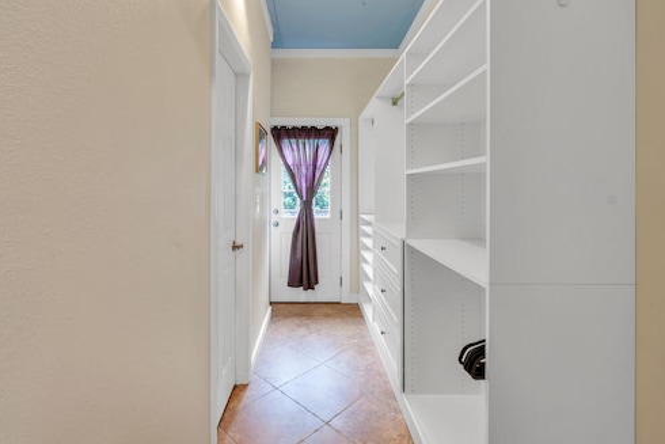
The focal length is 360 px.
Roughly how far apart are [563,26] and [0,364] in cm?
155

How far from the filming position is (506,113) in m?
1.12

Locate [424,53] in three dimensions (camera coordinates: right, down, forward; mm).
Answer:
(519, -963, 2006)

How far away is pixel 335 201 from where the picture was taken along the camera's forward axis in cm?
410

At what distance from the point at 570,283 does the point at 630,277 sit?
0.18m

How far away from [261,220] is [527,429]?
7.88 feet

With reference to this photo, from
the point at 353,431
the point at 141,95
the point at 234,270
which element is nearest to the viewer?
the point at 141,95

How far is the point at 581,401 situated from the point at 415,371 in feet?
3.34

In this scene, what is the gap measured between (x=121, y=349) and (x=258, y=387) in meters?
1.75

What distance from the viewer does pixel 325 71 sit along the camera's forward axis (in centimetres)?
392

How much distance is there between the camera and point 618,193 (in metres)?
1.13

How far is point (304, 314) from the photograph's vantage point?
12.4ft

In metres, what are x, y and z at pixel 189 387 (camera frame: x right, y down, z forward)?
(-0.50, 0.57, 1.27)

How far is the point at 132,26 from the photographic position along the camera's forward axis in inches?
31.5

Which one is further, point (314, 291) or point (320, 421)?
point (314, 291)

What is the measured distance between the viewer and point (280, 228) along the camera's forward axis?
408 centimetres

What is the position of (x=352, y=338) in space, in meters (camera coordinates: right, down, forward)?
(0.16, 0.99, 3.17)

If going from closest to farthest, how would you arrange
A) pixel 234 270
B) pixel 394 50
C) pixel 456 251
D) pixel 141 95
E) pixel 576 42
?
pixel 141 95, pixel 576 42, pixel 456 251, pixel 234 270, pixel 394 50

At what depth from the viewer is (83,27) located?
0.63 metres

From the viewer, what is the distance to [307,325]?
11.4ft

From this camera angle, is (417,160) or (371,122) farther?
(371,122)

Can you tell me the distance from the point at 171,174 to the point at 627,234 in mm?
1416
